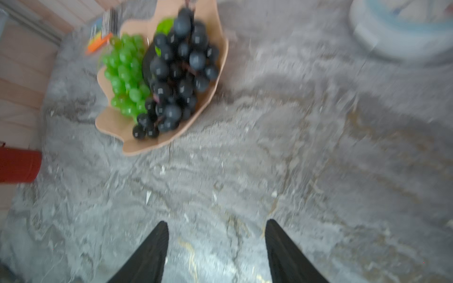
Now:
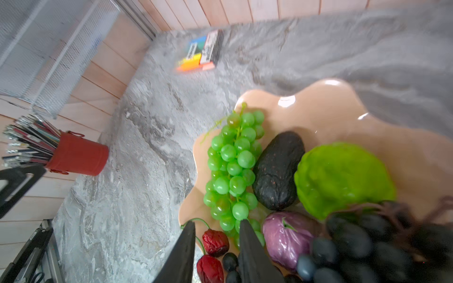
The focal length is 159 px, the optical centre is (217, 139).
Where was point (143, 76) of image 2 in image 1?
[59, 75]
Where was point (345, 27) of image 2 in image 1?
out of view
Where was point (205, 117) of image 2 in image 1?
hidden
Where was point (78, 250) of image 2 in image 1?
[32, 249]
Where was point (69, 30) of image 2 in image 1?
out of view
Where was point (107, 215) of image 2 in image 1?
[54, 199]
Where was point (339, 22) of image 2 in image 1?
out of view
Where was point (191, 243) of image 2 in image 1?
on the gripper
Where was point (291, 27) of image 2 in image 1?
out of view
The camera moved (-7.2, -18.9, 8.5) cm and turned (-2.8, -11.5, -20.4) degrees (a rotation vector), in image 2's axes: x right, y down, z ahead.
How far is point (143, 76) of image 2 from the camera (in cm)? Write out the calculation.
Same point in image 1: (59, 75)
Lens distortion: small
Without the rotation = (59, 75) rotated by (2.8, 11.5, 20.4) degrees = (137, 35)
Parallax in y = 35 - 76 = -41 px
Pixels from centre = 35 - 139 = -104 px
Depth = (focal length × move down - pixels from centre × move ahead) / parallax = (159 × (-18.9) - (-104) × 8.5) / (-41) = (-3005.1 - (-884)) / (-41) = -2121.1 / (-41) = 51.7 cm
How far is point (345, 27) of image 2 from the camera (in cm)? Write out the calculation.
Same point in image 1: out of view, so can't triangulate
Depth ≈ 24.9 cm
